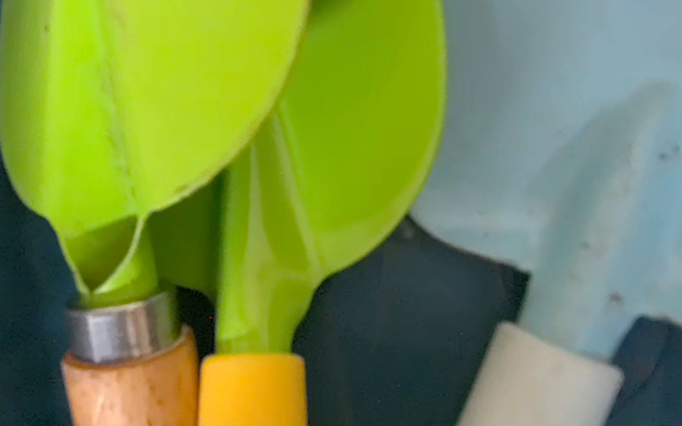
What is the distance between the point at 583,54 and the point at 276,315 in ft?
0.188

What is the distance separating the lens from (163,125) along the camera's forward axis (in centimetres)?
8.3

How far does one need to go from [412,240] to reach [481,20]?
34 millimetres

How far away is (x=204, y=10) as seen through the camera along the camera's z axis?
3.25 inches

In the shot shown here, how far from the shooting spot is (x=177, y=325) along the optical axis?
0.087m

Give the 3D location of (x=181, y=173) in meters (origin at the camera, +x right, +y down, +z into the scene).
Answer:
(-0.023, -0.005, 0.082)

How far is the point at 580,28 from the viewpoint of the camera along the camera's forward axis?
0.317ft

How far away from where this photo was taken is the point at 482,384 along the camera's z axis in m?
0.097

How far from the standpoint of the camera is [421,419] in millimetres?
108

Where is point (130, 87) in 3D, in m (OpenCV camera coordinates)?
(-0.031, -0.017, 0.083)

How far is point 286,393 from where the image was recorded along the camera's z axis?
3.28 inches

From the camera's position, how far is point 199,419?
0.271 feet

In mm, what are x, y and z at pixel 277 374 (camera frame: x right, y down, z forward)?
(-9, 22, 84)

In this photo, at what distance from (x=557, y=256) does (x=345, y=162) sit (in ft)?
0.116

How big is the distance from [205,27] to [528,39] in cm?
4.9

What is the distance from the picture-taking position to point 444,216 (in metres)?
0.104
